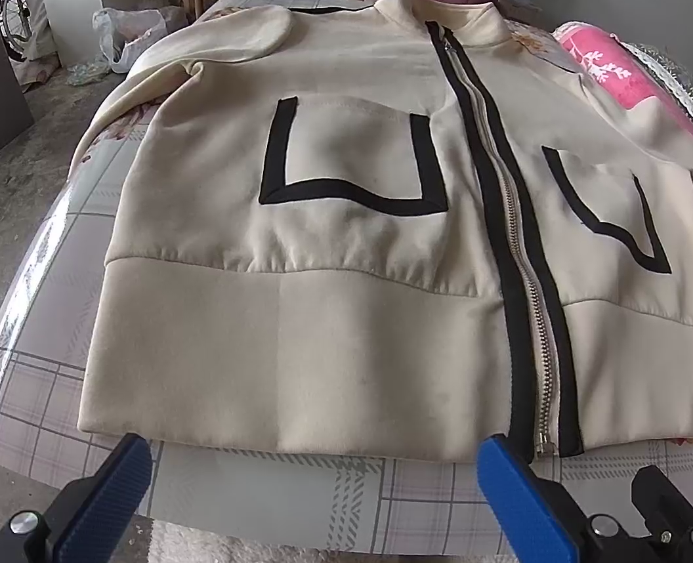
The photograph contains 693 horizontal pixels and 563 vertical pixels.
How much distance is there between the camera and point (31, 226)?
0.77 metres

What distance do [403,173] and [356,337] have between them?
0.396 ft

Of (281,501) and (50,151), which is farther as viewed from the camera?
(50,151)

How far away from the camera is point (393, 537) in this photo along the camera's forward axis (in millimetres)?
146

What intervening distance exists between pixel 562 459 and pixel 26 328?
11.48 inches

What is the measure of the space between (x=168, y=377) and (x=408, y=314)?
11.0 centimetres

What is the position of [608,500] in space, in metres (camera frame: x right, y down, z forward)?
(0.145, 0.110, 0.159)

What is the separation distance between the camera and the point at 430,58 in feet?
1.21

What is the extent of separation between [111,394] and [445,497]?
0.15 meters

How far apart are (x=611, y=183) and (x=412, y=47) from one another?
24.0 cm

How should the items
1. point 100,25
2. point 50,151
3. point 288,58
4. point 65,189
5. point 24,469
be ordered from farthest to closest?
point 100,25, point 50,151, point 288,58, point 65,189, point 24,469

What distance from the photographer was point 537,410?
0.17 metres

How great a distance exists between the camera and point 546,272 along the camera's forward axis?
214 mm

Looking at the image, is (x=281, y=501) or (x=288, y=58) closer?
(x=281, y=501)

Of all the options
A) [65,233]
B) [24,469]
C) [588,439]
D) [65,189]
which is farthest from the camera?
[65,189]

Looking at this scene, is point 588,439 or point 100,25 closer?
point 588,439

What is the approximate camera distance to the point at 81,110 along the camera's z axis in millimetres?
1038

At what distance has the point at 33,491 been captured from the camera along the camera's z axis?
47.4 centimetres

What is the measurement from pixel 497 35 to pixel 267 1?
0.31m

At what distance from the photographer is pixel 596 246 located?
0.22 m

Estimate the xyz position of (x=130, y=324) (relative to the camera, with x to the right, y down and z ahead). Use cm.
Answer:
(-9.6, 1.7, 16.1)

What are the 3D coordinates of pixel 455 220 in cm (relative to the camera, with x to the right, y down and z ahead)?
(6.2, -3.5, 22.3)

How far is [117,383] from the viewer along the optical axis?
5.85 inches
